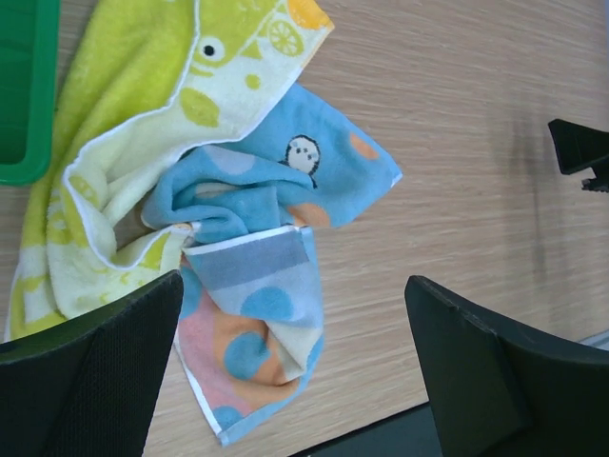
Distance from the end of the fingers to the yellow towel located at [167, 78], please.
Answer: Close to 236 mm.
